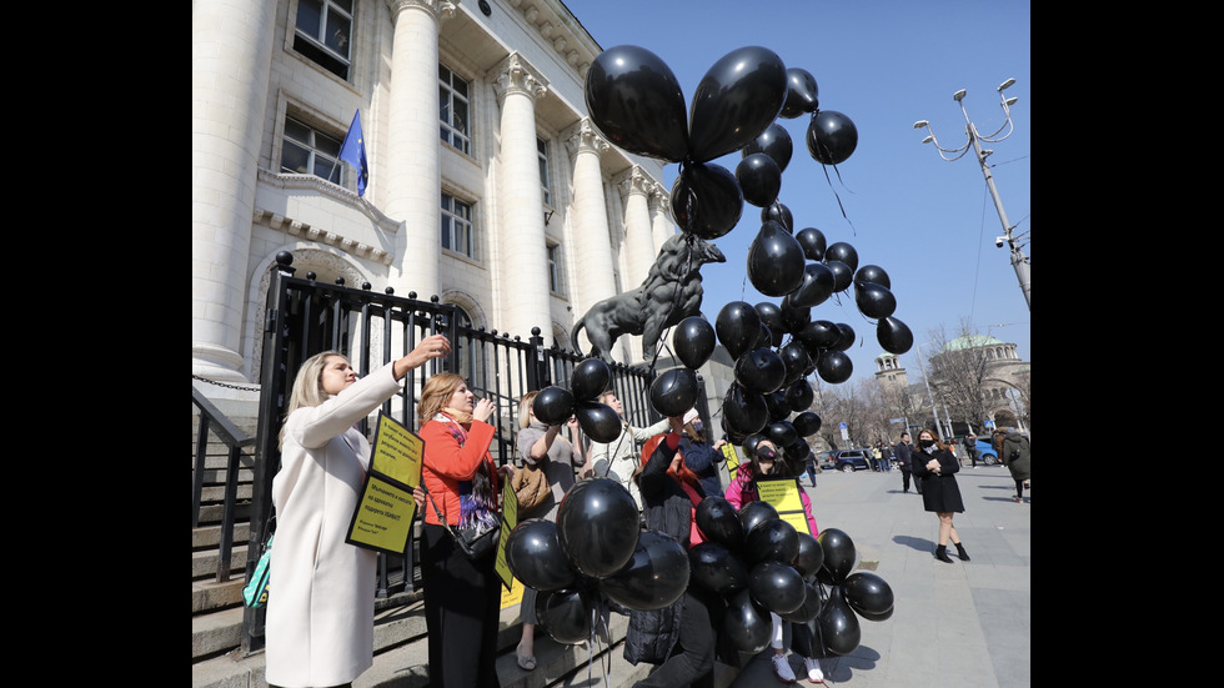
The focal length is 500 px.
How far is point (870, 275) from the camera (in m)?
3.809
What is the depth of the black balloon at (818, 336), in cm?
355.9
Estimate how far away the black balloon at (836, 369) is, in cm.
386.9
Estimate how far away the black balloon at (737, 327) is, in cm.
273.6
